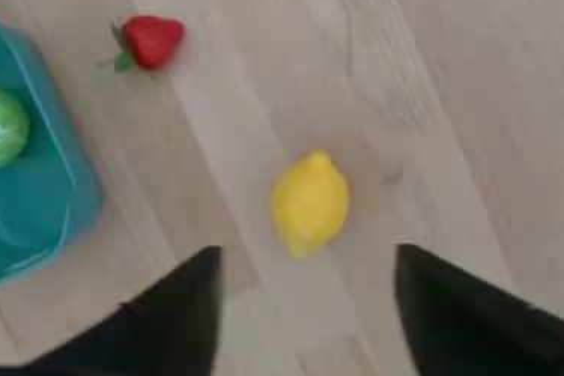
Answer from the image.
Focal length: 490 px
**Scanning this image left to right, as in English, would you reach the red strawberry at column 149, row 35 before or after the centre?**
before

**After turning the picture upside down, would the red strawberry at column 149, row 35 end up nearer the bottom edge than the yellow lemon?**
yes

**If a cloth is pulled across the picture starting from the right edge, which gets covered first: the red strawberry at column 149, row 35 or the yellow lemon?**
the yellow lemon

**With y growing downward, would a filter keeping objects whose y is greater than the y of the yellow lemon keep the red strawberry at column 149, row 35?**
no

